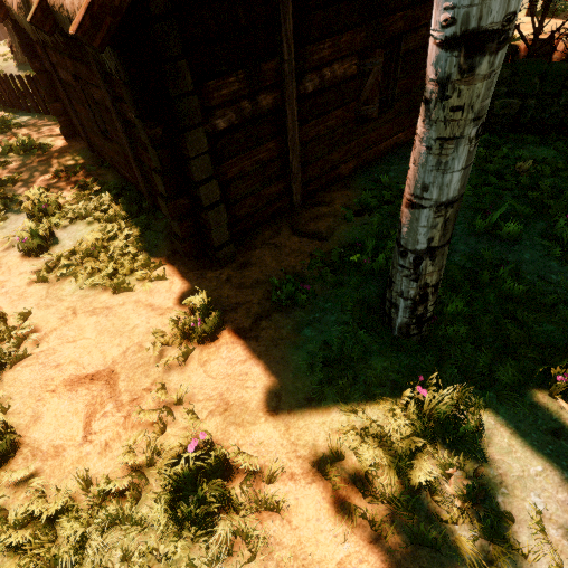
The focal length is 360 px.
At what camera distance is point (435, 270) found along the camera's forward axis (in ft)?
12.1

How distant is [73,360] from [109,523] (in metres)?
2.11

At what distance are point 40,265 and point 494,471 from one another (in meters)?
6.83

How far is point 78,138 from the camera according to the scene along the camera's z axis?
9939 mm

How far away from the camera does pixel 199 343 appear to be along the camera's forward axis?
15.2 ft

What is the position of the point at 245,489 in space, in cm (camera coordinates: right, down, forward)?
(-38, 192, 347)

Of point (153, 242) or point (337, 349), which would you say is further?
point (153, 242)

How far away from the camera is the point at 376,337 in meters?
4.51

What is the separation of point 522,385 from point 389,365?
130cm

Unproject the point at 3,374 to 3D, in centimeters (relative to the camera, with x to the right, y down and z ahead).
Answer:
(-369, 118, 450)

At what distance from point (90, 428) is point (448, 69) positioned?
4.70 meters

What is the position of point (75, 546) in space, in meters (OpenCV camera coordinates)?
(-1.87, 2.33, 3.19)

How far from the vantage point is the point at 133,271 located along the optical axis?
5.67 m

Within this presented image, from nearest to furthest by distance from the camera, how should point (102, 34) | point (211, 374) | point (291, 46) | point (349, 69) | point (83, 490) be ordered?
point (102, 34) → point (83, 490) → point (211, 374) → point (291, 46) → point (349, 69)

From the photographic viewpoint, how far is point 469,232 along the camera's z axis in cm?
570

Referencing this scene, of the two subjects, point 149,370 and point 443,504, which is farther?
point 149,370

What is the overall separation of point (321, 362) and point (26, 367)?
3.85 meters

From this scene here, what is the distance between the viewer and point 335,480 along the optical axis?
3459 millimetres

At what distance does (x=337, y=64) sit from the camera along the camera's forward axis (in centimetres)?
543

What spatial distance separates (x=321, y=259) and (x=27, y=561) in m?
4.63

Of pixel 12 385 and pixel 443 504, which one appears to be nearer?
pixel 443 504

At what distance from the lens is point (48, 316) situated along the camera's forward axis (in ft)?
16.8

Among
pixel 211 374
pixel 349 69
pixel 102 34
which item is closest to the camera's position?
pixel 102 34
